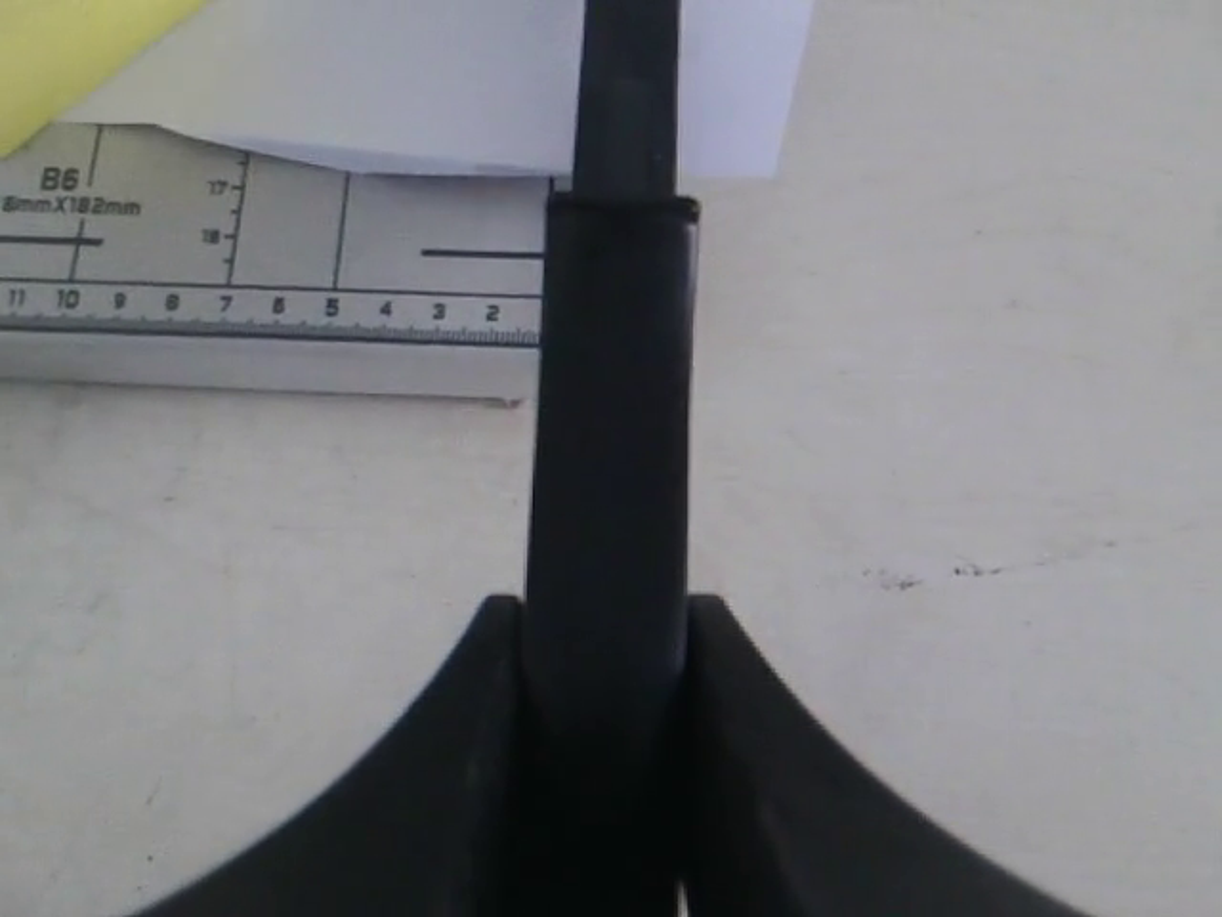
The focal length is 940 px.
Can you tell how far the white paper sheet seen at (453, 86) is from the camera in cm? About 19.0 cm
